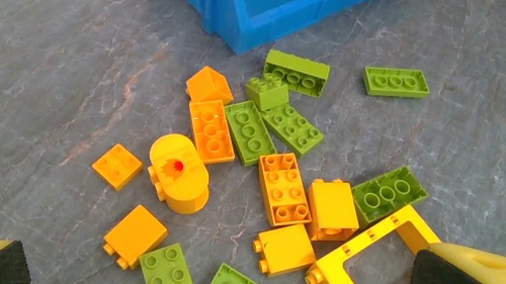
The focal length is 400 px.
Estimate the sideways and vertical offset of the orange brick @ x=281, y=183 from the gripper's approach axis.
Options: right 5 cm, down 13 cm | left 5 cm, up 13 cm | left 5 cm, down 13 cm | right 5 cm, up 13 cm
right 5 cm, down 13 cm
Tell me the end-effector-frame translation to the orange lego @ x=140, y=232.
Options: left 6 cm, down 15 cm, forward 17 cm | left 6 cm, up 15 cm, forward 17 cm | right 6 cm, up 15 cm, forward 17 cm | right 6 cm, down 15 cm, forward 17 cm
left 6 cm, down 15 cm, forward 17 cm
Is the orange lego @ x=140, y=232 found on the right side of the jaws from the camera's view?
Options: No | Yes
No
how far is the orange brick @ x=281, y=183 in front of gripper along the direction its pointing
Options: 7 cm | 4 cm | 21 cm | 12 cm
21 cm
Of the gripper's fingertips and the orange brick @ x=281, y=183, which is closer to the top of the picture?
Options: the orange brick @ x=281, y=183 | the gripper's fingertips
the orange brick @ x=281, y=183
